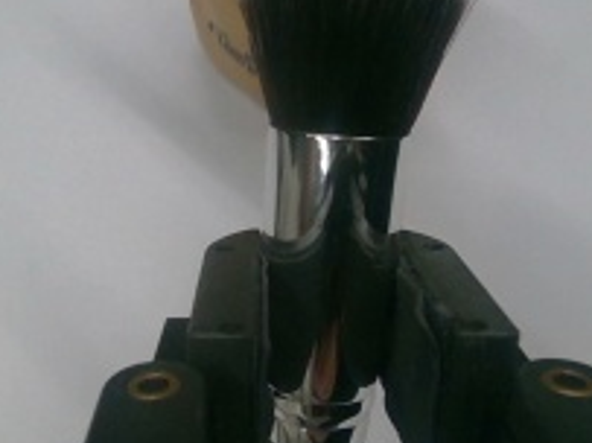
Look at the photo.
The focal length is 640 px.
### Along the viewing direction, how far away is the point at (191, 132)?
Approximately 244 mm.

### Estimate the extra distance from the camera to the cup located at (220, 30) compared with the brush located at (360, 16).
Approximately 145 mm.

### Which is closer to the camera if you compare the point at (293, 68) and the point at (558, 147)?
The point at (293, 68).

### How far is the brush located at (360, 16) from the cup located at (220, 30)?
Approximately 154 mm.

### Q: distance between the point at (558, 10) and the point at (255, 150)?
Approximately 137 mm.

### How far apart, point to point, are the point at (191, 132) and the point at (558, 147)?
Approximately 137 mm.

### Please tell me the depth of the point at (255, 150) as seen from the camera.
Approximately 240 mm.

